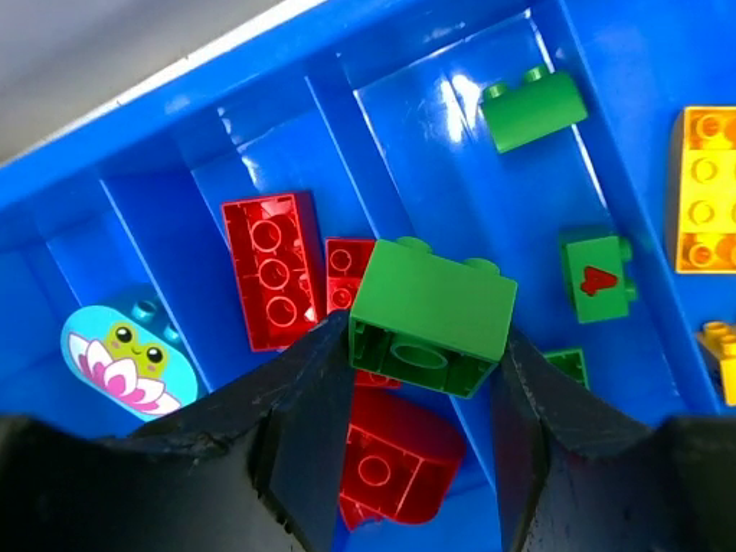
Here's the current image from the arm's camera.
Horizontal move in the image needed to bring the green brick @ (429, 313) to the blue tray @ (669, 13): right.
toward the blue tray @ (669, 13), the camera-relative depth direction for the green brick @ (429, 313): farther
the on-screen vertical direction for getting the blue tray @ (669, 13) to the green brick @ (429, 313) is down
